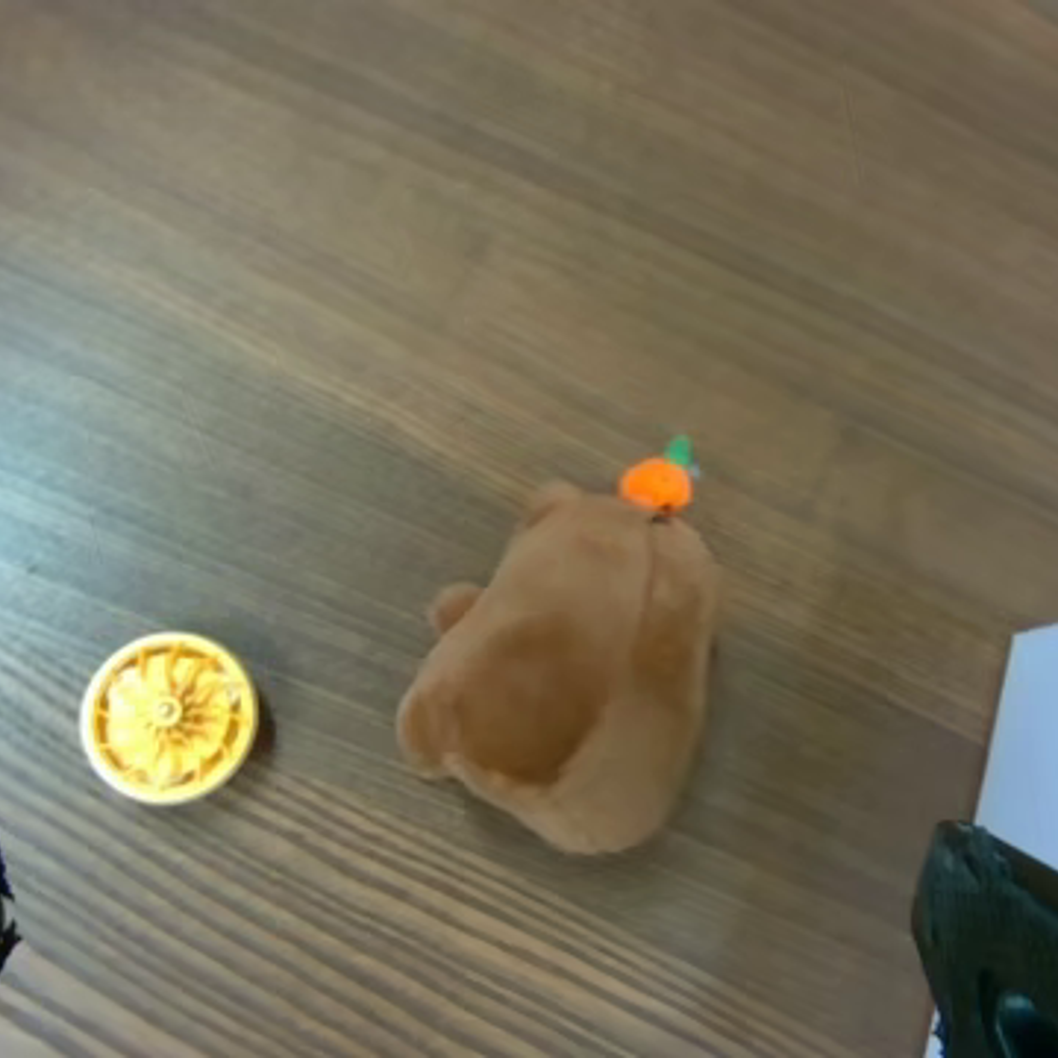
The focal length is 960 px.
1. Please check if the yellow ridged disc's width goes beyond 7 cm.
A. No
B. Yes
A.
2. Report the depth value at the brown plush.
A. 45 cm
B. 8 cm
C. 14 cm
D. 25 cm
D.
